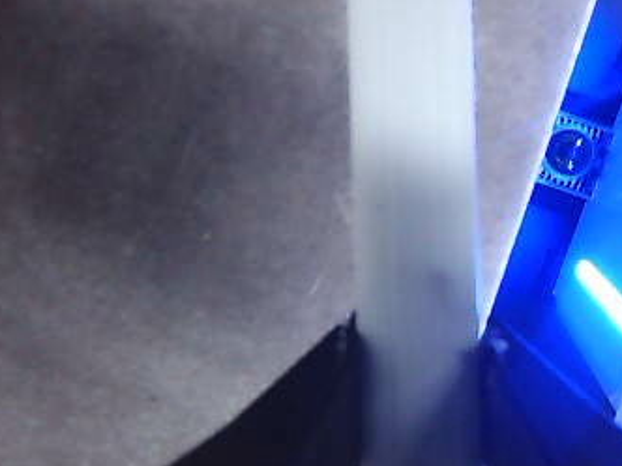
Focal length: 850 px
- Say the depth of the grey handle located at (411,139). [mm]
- 115 millimeters.
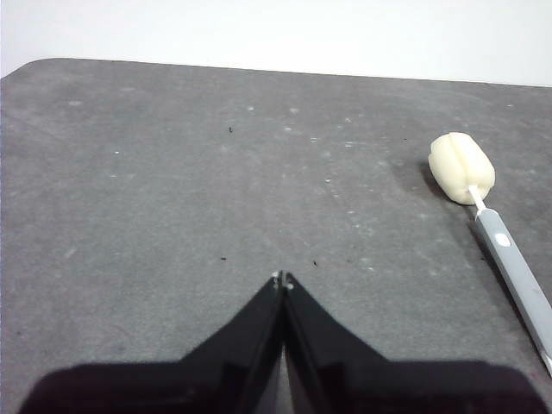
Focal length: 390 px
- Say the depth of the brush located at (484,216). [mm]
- 352 millimeters.
